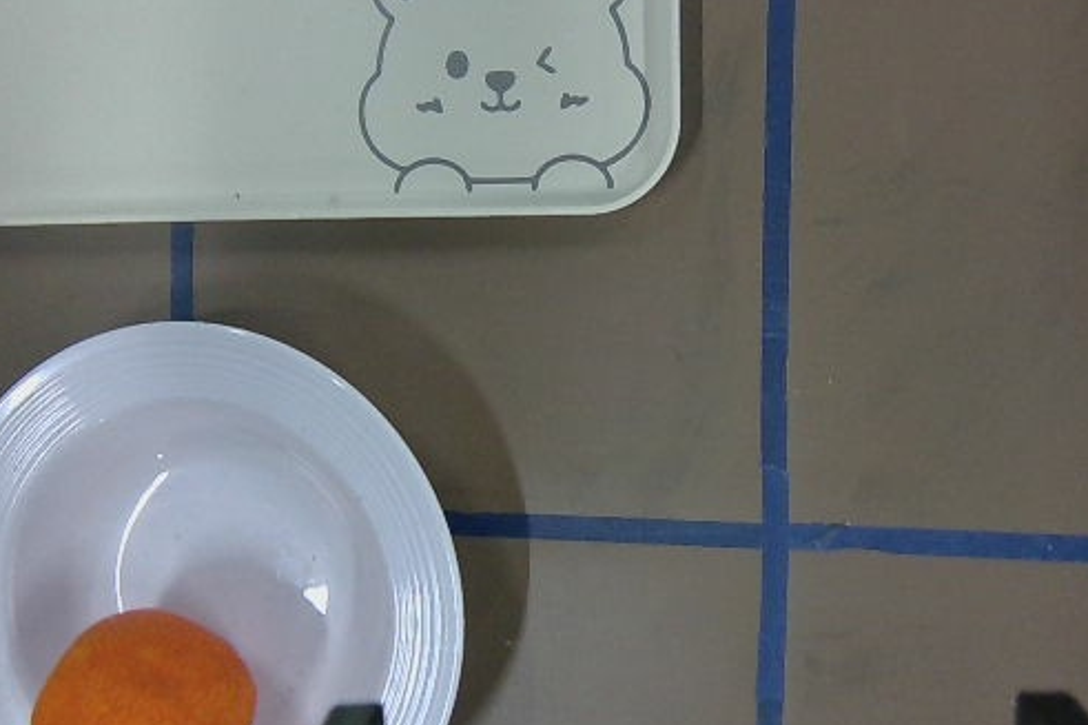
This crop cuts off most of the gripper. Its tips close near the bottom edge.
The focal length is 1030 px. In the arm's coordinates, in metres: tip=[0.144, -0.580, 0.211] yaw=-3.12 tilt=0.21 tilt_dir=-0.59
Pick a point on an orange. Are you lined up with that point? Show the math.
Orange: pixel (142, 712)
Spot straight below the gripper: (758, 501)
Offset right in the picture: about -0.216 m
Offset up in the picture: about -0.066 m
Picture right, in the arm's axes = (cos(yaw), sin(yaw)) = (cos(-3.12), sin(-3.12)) = (-1.000, -0.022)
Picture up, in the arm's axes = (-sin(yaw), cos(yaw)) = (0.022, -1.000)
Move = offset right * picture right + offset up * picture up = -0.216 * (-1.000, -0.022) + (-0.066) * (0.022, -1.000) = (0.215, 0.071) m
Goal = tip + move = (0.144, -0.580) + (0.215, 0.071) = (0.359, -0.509) m
Distance to move = sqrt(0.215^2 + 0.071^2) = 0.226 m
Lined up (within 0.02 m)? 0.226 >= 0.02, so no
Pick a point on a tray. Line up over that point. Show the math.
Tray: pixel (178, 16)
Spot straight below the gripper: (758, 501)
Offset right in the picture: about -0.227 m
Offset up in the picture: about 0.198 m
Picture right, in the arm's axes = (cos(yaw), sin(yaw)) = (cos(-3.12), sin(-3.12)) = (-1.000, -0.022)
Picture up, in the arm's axes = (-sin(yaw), cos(yaw)) = (0.022, -1.000)
Move = offset right * picture right + offset up * picture up = -0.227 * (-1.000, -0.022) + 0.198 * (0.022, -1.000) = (0.231, -0.193) m
Goal = tip + move = (0.144, -0.580) + (0.231, -0.193) = (0.375, -0.773) m
Distance to move = sqrt(0.231^2 + (-0.193)^2) = 0.301 m
Lined up before moving (within 0.02 m)? 0.301 >= 0.02, so no
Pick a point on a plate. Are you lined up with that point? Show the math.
Plate: pixel (187, 468)
Spot straight below the gripper: (758, 501)
Offset right in the picture: about -0.228 m
Offset up in the picture: about 0.015 m
Picture right, in the arm's axes = (cos(yaw), sin(yaw)) = (cos(-3.12), sin(-3.12)) = (-1.000, -0.022)
Picture up, in the arm's axes = (-sin(yaw), cos(yaw)) = (0.022, -1.000)
Move = offset right * picture right + offset up * picture up = -0.228 * (-1.000, -0.022) + 0.015 * (0.022, -1.000) = (0.228, -0.010) m
Goal = tip + move = (0.144, -0.580) + (0.228, -0.010) = (0.372, -0.590) m
Distance to move = sqrt(0.228^2 + (-0.010)^2) = 0.228 m
Lined up (within 0.02 m)? 0.228 >= 0.02, so no
